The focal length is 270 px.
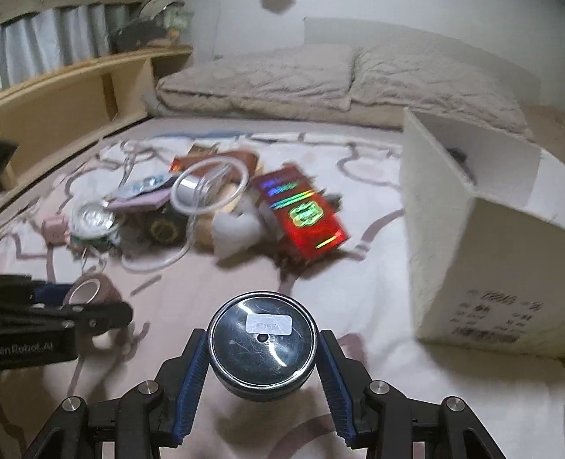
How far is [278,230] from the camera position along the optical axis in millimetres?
221

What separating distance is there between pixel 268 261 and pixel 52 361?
183mm

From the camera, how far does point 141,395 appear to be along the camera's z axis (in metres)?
0.060

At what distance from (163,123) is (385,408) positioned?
3.228 feet

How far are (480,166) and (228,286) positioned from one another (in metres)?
0.402

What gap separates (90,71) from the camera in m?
0.637

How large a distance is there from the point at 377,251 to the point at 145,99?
1045mm

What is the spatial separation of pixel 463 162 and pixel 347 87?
0.568 meters

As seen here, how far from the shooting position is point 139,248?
261 mm

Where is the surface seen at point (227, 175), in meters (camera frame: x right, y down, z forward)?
(-0.055, -0.056, 0.268)

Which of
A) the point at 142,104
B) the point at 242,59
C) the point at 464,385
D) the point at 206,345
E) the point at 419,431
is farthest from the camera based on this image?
the point at 142,104

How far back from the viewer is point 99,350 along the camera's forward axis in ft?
0.500

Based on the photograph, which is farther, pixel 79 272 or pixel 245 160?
pixel 245 160

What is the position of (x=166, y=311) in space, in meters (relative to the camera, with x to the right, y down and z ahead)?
(-0.090, 0.062, 0.188)

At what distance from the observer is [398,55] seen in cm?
74.6

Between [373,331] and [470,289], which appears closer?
[470,289]

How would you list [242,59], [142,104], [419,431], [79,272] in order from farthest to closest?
[142,104] > [242,59] > [79,272] > [419,431]

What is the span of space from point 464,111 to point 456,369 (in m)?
0.837

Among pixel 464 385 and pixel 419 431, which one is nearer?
pixel 419 431

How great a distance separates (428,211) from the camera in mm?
182

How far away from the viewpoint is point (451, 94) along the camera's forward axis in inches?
25.99

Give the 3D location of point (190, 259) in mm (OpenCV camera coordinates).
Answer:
(-87, 27, 243)

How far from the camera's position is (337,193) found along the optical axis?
33.8cm
